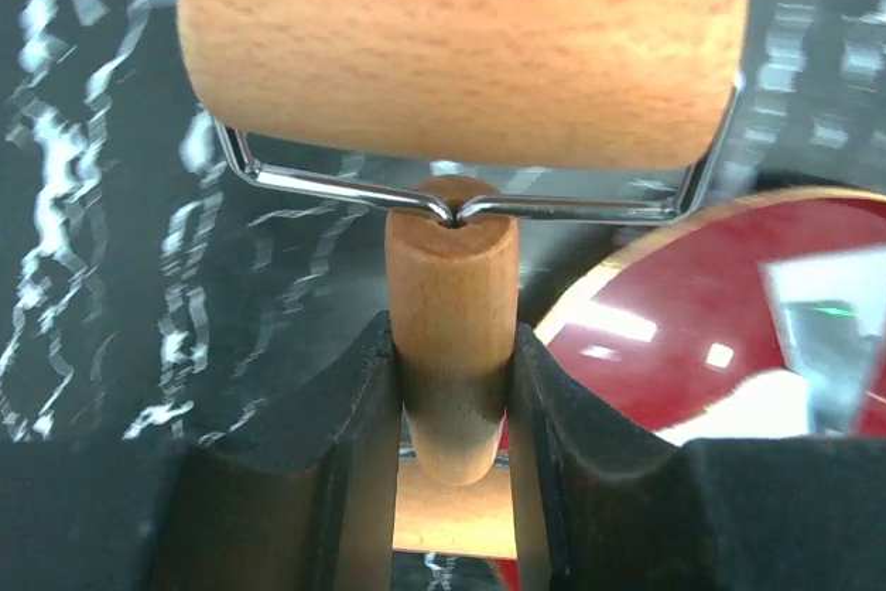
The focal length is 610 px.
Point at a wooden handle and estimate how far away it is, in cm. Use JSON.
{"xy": [517, 38], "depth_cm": 7.3}
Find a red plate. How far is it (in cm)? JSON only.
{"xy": [813, 311], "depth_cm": 31.4}
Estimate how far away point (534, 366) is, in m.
0.108
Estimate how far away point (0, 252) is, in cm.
26.7
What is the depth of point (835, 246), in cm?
30.3
